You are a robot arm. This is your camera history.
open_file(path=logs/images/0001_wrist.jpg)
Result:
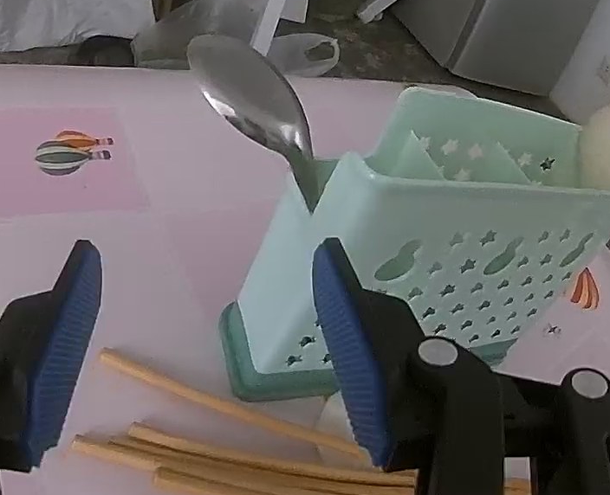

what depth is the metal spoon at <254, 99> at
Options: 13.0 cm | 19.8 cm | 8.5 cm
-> 19.8 cm
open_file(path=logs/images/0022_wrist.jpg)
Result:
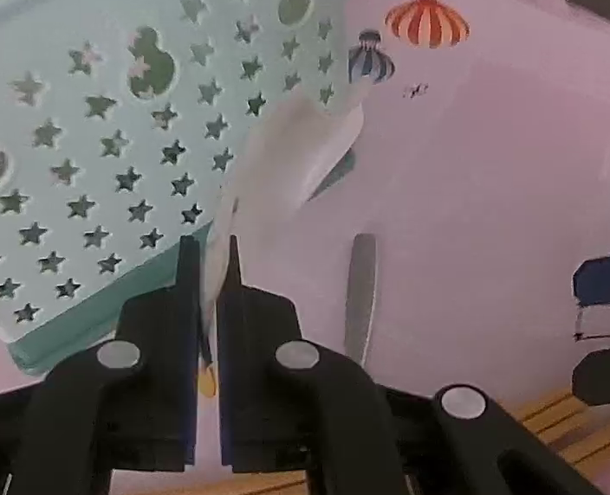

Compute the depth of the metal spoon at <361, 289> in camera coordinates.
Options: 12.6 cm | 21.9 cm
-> 21.9 cm
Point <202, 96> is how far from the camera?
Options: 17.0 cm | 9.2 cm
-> 17.0 cm
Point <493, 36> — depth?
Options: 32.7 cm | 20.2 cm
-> 32.7 cm
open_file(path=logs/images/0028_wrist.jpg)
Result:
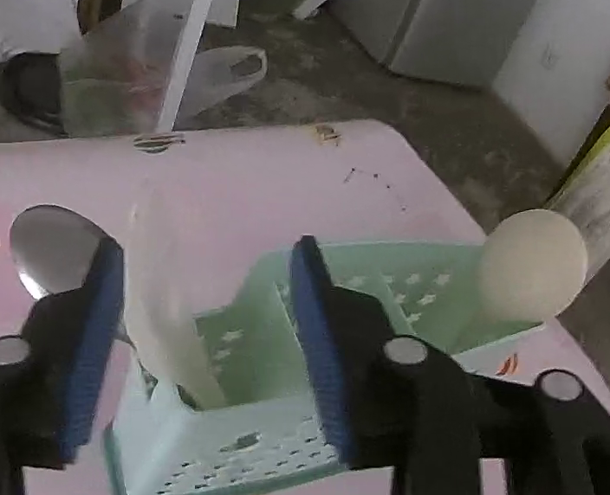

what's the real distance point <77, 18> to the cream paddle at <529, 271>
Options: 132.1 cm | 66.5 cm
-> 132.1 cm
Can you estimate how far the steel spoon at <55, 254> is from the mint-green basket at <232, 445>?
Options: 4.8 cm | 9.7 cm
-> 9.7 cm
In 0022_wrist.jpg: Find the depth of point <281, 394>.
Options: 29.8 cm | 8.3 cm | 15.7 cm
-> 8.3 cm
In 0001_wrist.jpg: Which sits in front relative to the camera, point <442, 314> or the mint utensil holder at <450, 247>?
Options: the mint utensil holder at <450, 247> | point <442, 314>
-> the mint utensil holder at <450, 247>
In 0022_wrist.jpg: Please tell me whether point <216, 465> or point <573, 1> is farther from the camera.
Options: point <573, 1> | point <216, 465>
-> point <573, 1>
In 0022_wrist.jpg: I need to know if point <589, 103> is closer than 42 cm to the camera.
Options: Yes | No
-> Yes
